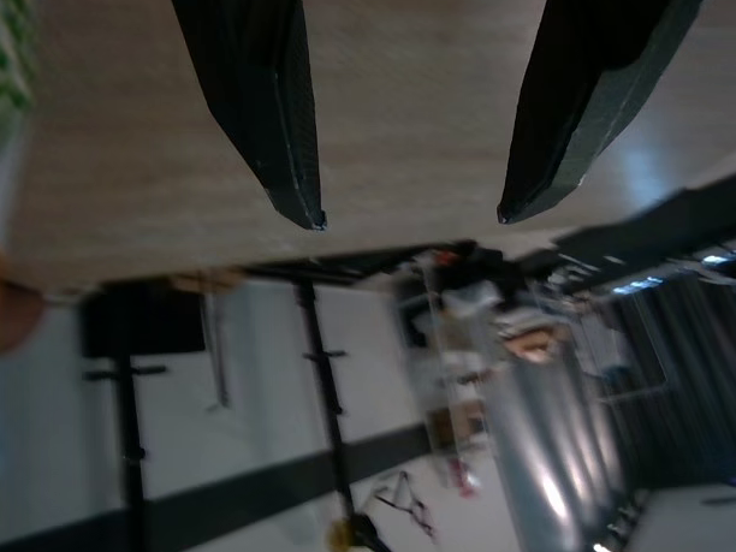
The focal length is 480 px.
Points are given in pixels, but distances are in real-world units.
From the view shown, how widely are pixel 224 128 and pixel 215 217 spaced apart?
0.438 m

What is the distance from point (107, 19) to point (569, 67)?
26.0 cm

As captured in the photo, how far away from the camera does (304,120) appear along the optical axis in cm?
8.5

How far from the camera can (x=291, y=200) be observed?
9.0 centimetres

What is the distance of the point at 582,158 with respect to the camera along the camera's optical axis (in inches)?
3.16

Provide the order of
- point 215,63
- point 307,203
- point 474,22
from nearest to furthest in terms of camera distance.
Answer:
point 215,63, point 307,203, point 474,22

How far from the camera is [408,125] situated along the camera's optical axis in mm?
408

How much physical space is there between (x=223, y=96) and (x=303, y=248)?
22.65 inches

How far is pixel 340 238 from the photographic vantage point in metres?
0.639

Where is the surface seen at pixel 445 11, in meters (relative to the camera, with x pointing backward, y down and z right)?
(-0.293, -0.161, 0.048)

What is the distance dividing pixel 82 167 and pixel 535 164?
37.4 cm

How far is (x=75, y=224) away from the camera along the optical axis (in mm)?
444

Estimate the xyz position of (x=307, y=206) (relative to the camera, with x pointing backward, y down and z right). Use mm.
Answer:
(-94, -13, -12)

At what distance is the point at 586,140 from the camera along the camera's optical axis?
0.077 meters

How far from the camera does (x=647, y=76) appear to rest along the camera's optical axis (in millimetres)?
68

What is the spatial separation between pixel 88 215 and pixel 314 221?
41.4cm

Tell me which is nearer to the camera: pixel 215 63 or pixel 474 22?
pixel 215 63

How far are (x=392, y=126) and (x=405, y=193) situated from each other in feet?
0.468

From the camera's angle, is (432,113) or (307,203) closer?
(307,203)

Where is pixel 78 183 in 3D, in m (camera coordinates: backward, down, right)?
(-0.382, -0.073, -0.229)

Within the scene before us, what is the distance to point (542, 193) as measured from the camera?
89 mm

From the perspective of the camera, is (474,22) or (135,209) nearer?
(474,22)

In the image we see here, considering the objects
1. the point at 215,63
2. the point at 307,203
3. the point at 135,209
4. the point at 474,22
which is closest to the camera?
the point at 215,63
